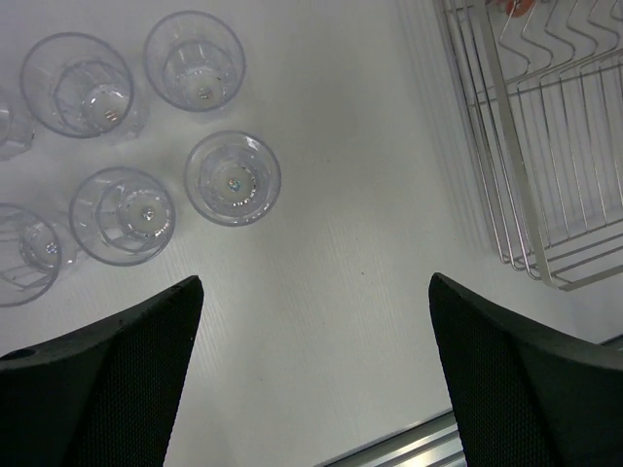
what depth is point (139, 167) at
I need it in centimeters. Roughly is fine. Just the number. 40
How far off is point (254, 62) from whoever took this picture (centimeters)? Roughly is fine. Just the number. 41
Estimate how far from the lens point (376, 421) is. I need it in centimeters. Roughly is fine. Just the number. 47
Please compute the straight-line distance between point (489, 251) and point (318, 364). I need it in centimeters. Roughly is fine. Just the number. 26
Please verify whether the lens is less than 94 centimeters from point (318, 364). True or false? true
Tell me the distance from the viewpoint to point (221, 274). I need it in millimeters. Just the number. 421
